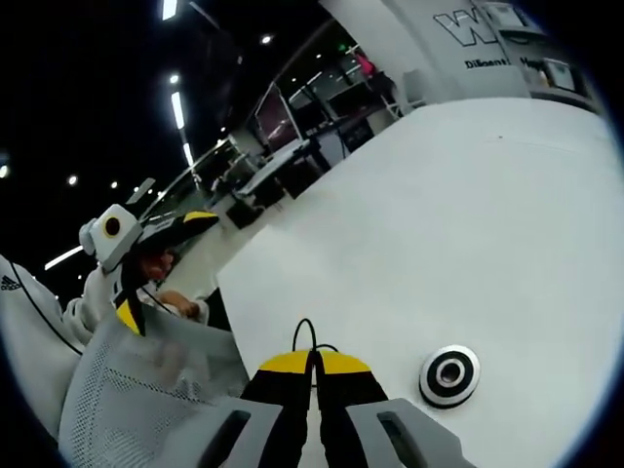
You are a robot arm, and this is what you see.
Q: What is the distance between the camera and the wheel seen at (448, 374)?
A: ~8.9 cm
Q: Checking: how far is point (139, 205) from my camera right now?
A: ~383.8 cm
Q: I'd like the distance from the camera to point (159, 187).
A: ~398.5 cm
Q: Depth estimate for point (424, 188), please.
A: ~27.8 cm
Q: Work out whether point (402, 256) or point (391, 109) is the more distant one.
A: Point (391, 109)
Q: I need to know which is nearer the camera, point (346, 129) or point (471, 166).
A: Point (471, 166)
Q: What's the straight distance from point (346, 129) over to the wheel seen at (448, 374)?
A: ~223.8 cm
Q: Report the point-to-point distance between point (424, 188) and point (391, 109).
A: ~239.8 cm
